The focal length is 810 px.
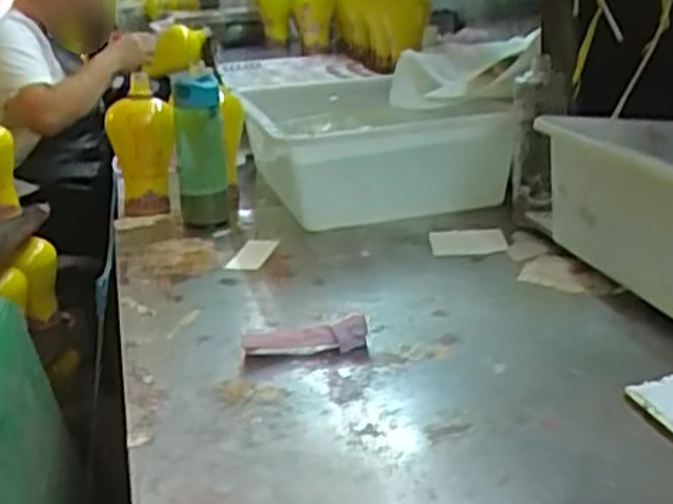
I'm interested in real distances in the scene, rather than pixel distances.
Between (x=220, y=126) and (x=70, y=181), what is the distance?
57.4 centimetres

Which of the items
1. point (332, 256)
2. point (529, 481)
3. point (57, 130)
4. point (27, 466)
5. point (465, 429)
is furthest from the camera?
point (57, 130)

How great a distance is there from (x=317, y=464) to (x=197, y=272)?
0.391 m

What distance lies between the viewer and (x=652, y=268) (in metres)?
0.816

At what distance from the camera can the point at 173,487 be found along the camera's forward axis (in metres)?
0.614

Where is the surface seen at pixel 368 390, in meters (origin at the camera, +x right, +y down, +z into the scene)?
(0.029, 0.126, 0.737)

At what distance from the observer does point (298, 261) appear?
1018 mm

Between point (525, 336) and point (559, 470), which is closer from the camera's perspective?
point (559, 470)

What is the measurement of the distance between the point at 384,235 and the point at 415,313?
223 mm

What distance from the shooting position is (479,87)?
109.0cm

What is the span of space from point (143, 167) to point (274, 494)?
0.517 m

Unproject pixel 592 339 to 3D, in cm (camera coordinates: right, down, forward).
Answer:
(25.1, 8.6, 79.0)

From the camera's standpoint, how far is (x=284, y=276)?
0.982 meters

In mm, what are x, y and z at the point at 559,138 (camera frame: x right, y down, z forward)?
(256, -130, 924)

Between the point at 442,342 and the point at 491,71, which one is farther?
the point at 491,71

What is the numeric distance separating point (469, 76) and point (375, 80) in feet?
0.413

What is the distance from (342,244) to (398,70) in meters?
0.239

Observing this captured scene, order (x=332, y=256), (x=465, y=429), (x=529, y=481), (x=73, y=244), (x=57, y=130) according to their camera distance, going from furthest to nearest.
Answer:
(x=73, y=244) → (x=57, y=130) → (x=332, y=256) → (x=465, y=429) → (x=529, y=481)

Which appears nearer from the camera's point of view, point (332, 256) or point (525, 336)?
point (525, 336)

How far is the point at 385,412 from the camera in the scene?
2.316 ft

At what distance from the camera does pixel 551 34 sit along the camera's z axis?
1345mm

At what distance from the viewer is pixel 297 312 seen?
88.8cm

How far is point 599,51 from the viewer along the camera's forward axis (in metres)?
1.066
